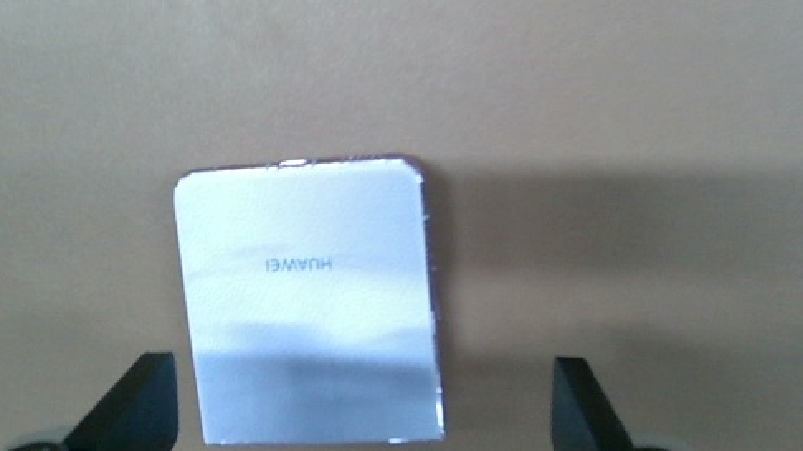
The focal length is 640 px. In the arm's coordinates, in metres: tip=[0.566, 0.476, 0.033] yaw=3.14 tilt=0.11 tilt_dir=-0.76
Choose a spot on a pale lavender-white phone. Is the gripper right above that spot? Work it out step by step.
Pale lavender-white phone: at (311, 296)
Where the gripper would land: (380, 341)
Offset right in the image ≈ -0.020 m
Offset up in the image ≈ 0.013 m
Image right, in the arm's axes = (cos(yaw), sin(yaw)) = (cos(3.14), sin(3.14)) = (-1.000, 0.002)
Image up, in the arm's axes = (-sin(yaw), cos(yaw)) = (-0.002, -1.000)
Move = offset right · image right + offset up · image up = -0.020 · (-1.000, 0.002) + 0.013 · (-0.002, -1.000) = (0.020, -0.013) m
Goal = tip + move = (0.566, 0.476) + (0.020, -0.013) = (0.586, 0.463) m
Distance to move = √(0.020² + (-0.013)²) = 0.024 m
Lined up (within 0.02 m)? 0.024 ≥ 0.02, so no
